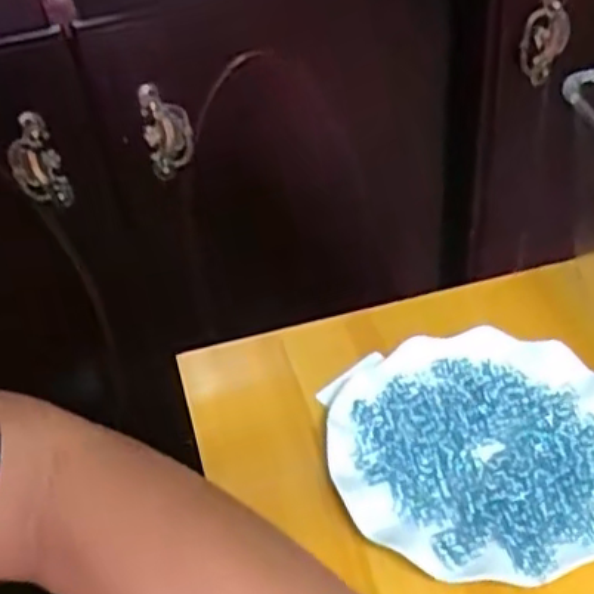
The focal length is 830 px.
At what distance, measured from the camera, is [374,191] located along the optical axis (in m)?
0.858

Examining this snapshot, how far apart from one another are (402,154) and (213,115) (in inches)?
7.52

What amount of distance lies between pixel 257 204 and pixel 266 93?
0.395 feet

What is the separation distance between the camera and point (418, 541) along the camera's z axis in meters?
0.433

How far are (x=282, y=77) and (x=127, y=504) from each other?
0.519 m

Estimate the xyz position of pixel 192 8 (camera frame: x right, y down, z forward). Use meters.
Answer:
(-0.082, -0.230, 0.706)

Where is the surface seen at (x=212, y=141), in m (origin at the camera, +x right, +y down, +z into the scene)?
(-0.077, -0.142, 0.799)

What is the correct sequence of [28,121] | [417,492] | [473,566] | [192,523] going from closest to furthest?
1. [192,523]
2. [473,566]
3. [417,492]
4. [28,121]

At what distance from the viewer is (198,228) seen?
0.845 m

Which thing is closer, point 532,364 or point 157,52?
point 532,364

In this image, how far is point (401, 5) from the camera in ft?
2.490

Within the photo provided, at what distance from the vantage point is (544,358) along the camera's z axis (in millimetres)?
526

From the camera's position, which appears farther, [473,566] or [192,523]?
[473,566]

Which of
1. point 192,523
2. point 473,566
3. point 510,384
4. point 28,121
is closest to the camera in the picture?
point 192,523

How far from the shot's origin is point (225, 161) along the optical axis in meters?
0.819

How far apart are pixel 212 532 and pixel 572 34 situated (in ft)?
2.068

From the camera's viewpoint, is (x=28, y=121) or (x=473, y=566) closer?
(x=473, y=566)

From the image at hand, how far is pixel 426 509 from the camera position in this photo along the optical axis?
0.457m

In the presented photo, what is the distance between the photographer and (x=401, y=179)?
0.857m

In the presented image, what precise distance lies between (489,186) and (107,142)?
386mm

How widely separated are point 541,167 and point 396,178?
0.149m

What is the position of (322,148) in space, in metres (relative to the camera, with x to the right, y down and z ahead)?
(0.027, -0.142, 0.825)

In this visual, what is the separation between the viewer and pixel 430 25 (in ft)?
2.554
